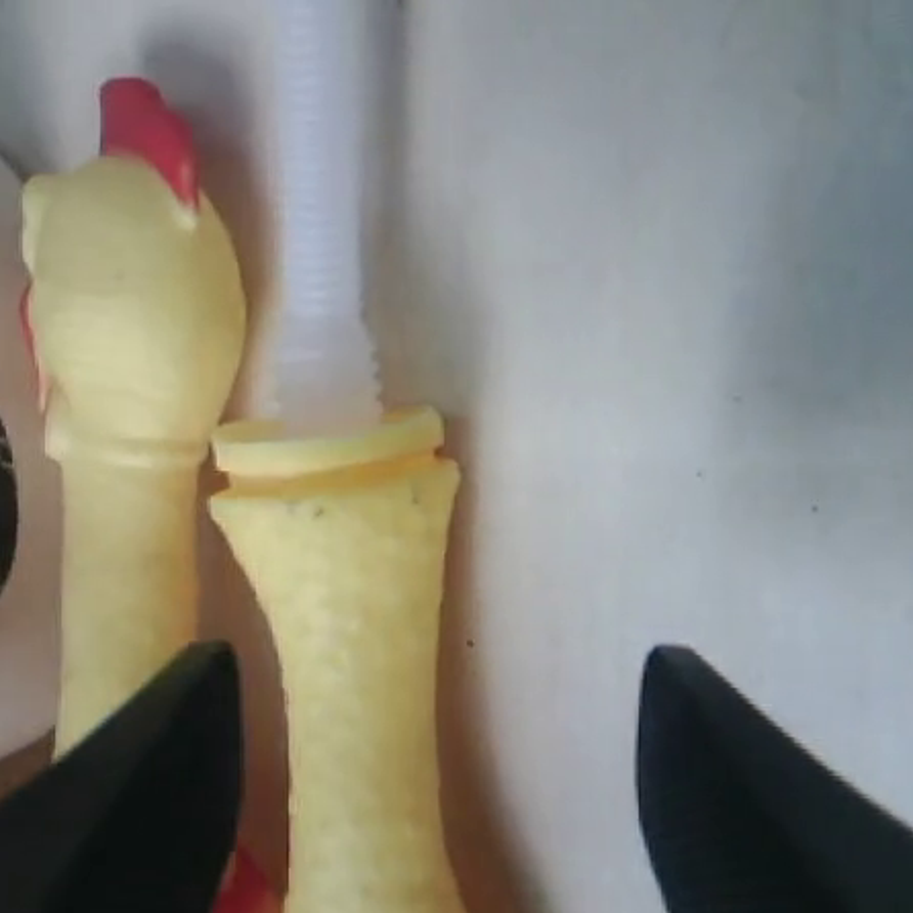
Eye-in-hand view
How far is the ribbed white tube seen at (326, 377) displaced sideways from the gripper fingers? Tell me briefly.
Estimate: 1.9 cm left.
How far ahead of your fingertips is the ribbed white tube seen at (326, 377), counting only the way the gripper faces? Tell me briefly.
Approx. 5.7 cm.
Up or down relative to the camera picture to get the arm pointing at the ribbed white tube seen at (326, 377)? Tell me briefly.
Move up in the image.
